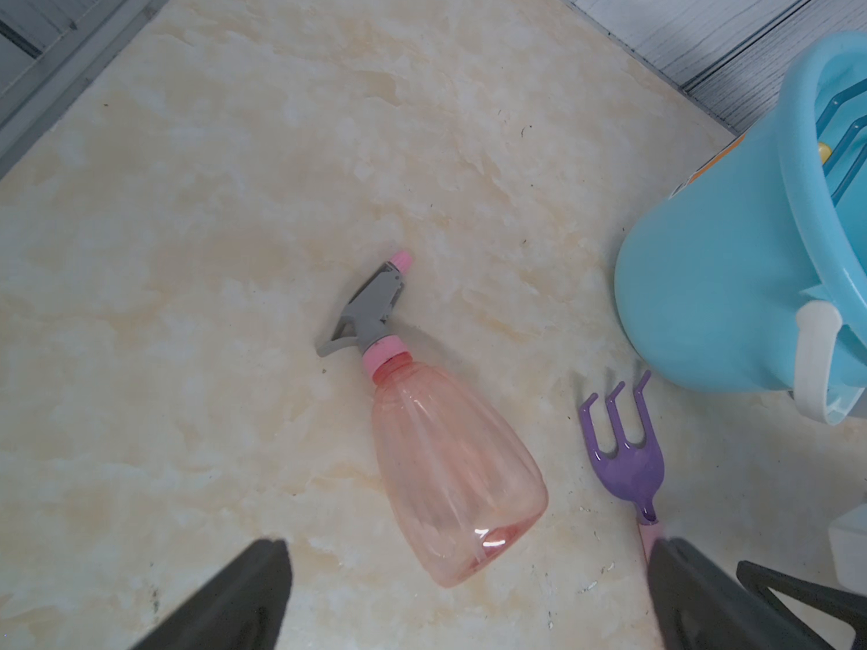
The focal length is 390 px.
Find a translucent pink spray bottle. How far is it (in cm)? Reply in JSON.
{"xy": [462, 476], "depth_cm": 20.6}
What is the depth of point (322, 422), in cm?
25.9
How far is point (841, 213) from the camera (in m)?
0.303
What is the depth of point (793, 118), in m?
0.201
